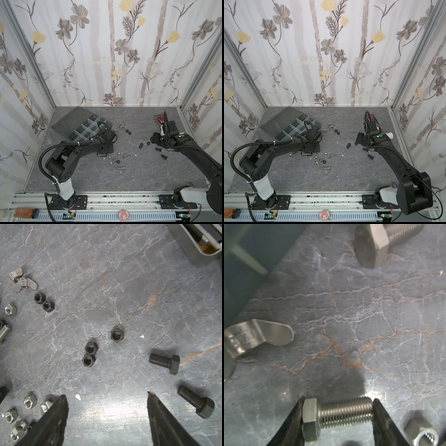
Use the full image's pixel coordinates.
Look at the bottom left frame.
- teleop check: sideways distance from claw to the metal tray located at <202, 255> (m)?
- The side offset from the fingertips to the metal tray located at <202, 255> works out to 0.124 m right.
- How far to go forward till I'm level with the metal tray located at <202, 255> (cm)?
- The along-axis distance from the fingertips to the metal tray located at <202, 255> works out to 12.1 cm.
